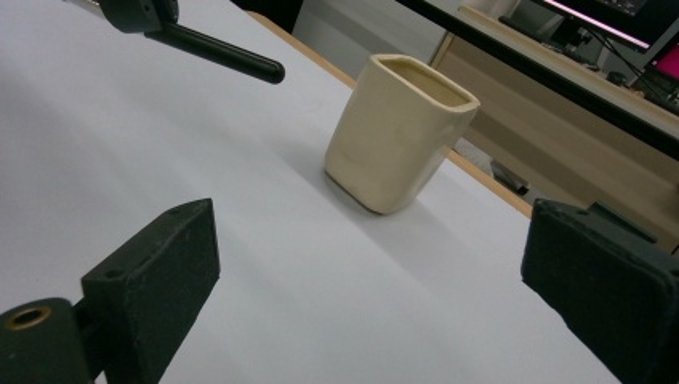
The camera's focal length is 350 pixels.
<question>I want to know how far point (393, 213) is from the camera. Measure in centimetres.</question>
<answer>around 30.6 cm</answer>
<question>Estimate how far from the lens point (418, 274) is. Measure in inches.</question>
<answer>around 10.1 in</answer>
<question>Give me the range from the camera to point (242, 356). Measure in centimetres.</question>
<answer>around 16.4 cm</answer>
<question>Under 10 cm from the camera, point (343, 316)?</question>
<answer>no</answer>
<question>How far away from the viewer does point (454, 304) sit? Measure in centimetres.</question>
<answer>around 24.6 cm</answer>
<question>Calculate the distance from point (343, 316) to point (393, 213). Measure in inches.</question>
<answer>around 4.9 in</answer>
